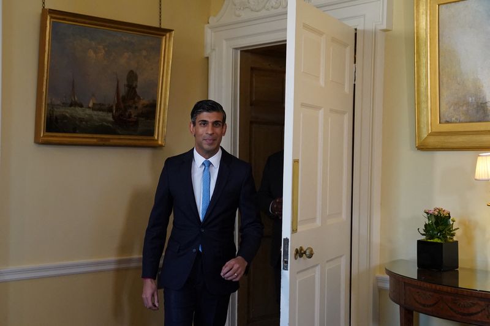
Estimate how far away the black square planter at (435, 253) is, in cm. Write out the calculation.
Edge pixels: (416, 255), (458, 255)
True size ≈ 23.8 cm
Apparent size = 458 - 416 = 42 px
Focal length ≈ 620 px
Distance = focal length * true size / apparent size = 620 * 23.8 / 42 = 351.3 cm
